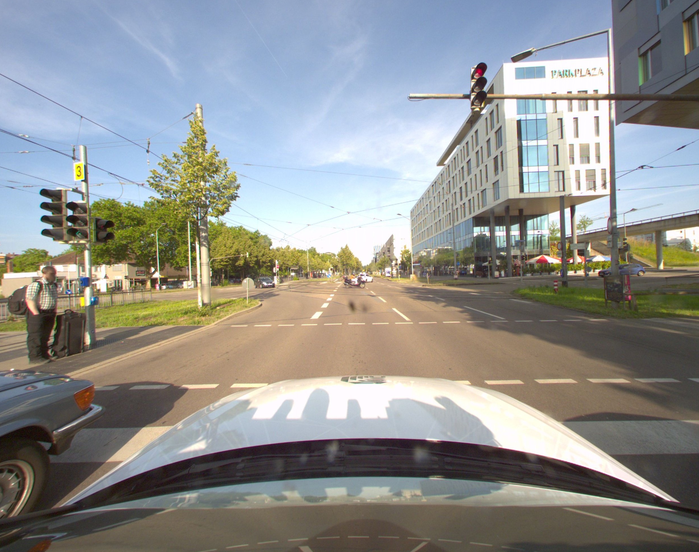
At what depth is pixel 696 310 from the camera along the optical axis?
794 cm

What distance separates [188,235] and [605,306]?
5698 centimetres

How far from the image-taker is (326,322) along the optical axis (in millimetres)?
8564

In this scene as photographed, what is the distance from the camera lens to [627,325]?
6.78 meters

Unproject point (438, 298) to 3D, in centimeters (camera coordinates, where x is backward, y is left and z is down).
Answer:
(-1439, -476, 116)

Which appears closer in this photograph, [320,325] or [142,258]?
[320,325]

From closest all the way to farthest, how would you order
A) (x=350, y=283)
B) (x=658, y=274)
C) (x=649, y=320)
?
(x=649, y=320), (x=350, y=283), (x=658, y=274)

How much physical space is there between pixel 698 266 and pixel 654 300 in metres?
46.8

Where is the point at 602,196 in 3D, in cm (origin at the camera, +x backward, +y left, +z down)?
(-3591, -3456, -1071)

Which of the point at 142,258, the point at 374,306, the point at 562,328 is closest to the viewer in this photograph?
the point at 562,328

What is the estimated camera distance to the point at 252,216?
23463 mm

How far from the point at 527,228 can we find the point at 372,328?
51.4 m

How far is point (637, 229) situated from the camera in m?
39.3

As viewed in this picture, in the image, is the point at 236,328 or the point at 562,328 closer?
the point at 562,328

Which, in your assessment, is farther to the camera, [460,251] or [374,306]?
[460,251]

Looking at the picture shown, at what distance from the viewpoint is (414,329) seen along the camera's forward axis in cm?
691

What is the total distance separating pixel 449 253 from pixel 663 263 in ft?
108

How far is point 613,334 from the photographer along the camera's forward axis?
19.9 feet

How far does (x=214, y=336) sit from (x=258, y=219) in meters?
19.4

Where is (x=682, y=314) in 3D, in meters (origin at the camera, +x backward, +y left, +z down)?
(-7.83, -9.98, 1.13)

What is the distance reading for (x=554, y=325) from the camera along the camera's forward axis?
23.6ft

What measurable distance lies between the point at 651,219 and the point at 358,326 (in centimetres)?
5346

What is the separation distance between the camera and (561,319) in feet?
26.1
